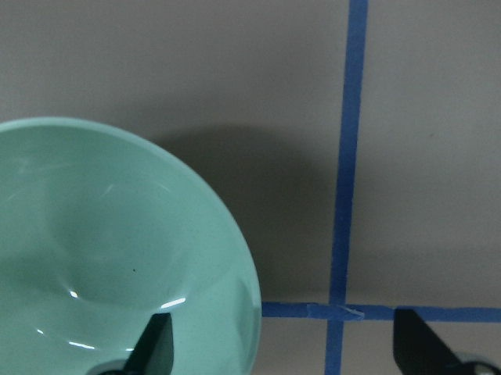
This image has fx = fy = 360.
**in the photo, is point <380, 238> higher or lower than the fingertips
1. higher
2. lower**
1. higher

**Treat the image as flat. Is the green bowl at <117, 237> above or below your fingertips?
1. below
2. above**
2. above

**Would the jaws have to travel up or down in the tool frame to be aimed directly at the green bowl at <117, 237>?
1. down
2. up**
2. up

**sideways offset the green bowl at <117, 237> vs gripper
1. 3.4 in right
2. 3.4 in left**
2. 3.4 in left

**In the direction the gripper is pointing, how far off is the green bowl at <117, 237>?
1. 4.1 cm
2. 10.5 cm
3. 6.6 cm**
1. 4.1 cm

